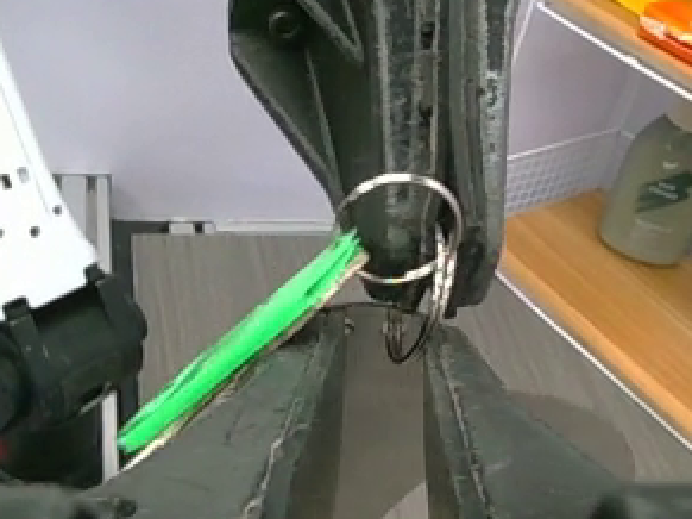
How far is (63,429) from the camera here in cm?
54.2

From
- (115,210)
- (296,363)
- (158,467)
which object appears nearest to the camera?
(158,467)

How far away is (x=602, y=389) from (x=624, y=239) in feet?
0.570

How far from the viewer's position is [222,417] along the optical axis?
0.332 feet

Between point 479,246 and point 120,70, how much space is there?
0.681 meters

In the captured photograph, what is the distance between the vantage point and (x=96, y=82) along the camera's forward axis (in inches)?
30.42

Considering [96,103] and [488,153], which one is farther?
[96,103]

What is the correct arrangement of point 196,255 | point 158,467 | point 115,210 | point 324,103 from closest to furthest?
point 158,467 < point 324,103 < point 196,255 < point 115,210

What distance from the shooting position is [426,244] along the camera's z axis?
13.7cm

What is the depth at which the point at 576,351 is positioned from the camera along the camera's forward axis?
768 mm

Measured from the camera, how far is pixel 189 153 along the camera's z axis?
0.833m

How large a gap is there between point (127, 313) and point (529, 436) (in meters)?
0.458

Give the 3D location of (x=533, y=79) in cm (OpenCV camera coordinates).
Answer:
(16.8, -16.0, 81.6)

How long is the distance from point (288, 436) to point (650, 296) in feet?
2.547

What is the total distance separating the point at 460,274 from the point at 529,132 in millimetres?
737

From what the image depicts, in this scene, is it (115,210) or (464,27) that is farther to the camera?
(115,210)

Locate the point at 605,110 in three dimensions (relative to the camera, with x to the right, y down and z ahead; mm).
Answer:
(252, -144, 887)

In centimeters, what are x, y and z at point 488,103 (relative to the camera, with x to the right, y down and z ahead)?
(2.2, -2.4, 14.0)

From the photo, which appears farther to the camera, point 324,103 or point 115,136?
point 115,136

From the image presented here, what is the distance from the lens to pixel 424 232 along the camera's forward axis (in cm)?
13.6

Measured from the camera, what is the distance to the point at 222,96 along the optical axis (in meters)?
0.798

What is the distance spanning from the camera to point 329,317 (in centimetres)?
14.0

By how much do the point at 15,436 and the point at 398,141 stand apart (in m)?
0.461
